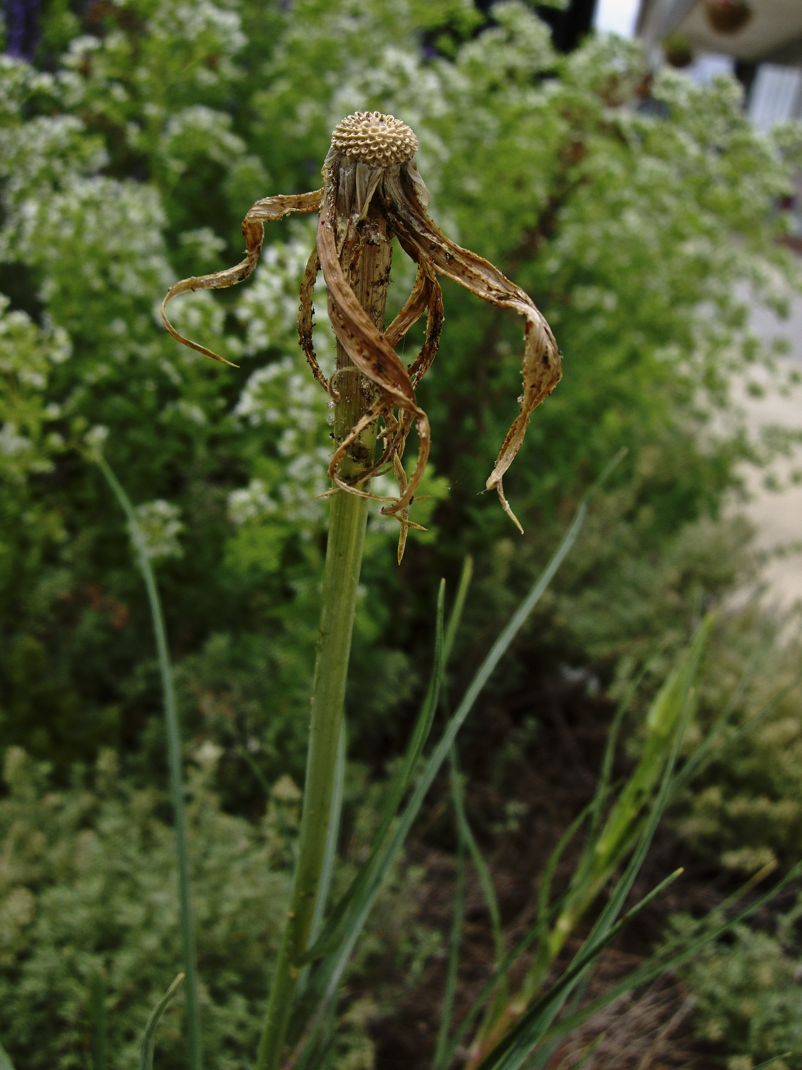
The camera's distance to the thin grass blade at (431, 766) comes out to 18.5 centimetres.
